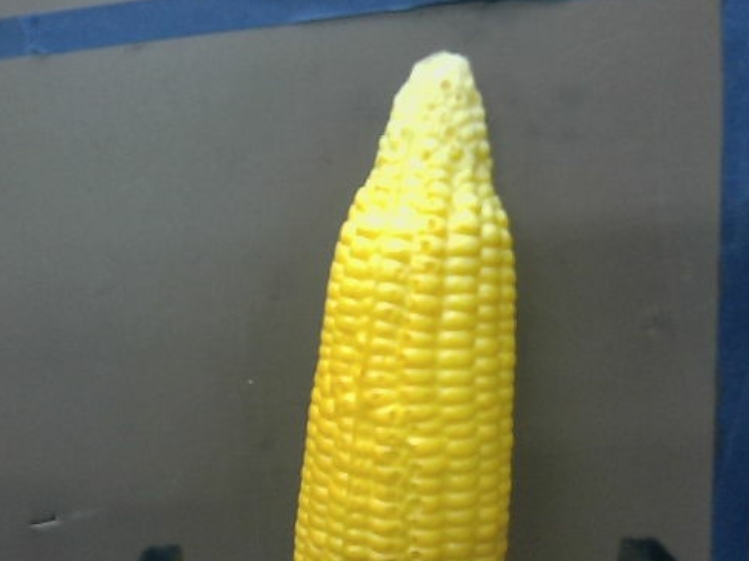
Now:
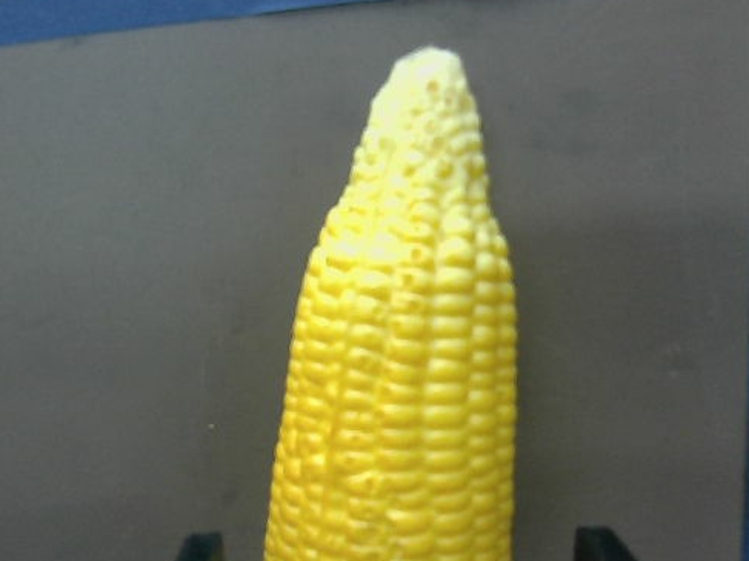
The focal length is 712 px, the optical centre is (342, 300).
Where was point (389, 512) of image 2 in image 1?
[409, 438]
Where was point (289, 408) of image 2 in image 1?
[324, 357]
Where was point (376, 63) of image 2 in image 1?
[395, 65]
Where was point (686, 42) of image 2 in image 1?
[661, 45]
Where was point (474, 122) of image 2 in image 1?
[480, 114]
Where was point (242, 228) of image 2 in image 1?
[279, 208]
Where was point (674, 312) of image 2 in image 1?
[653, 278]
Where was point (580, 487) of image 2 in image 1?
[573, 432]
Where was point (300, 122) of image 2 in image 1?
[330, 115]
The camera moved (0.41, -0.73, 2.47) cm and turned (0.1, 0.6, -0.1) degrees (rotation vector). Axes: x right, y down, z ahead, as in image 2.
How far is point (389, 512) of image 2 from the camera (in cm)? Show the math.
Match in image 1: (409, 438)
Lens distortion: small
Without the rotation = (409, 438) rotated by (-0.1, -0.6, 0.1) degrees = (401, 439)
Disparity in y = 439 − 512 = -73 px
Pixels from centre = 439 − 300 = 139 px
Depth = (focal length × move down − pixels from centre × move ahead) ÷ disparity = (712 × (-0.73) − 139 × 2.47) ÷ (-73) = (-519.76 − 343.33) ÷ (-73) = -863.09 ÷ (-73) = 11.8 cm
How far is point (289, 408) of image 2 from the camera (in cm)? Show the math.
Match in image 1: (324, 357)
Lens distortion: small
Without the rotation = (324, 357) rotated by (-0.1, -0.6, 0.1) degrees = (316, 358)
Disparity in y = 358 − 408 = -50 px
Pixels from centre = 358 − 300 = 58 px
Depth = (focal length × move down − pixels from centre × move ahead) ÷ disparity = (712 × (-0.73) − 58 × 2.47) ÷ (-50) = (-519.76 − 143.26) ÷ (-50) = -663.02 ÷ (-50) = 13.3 cm
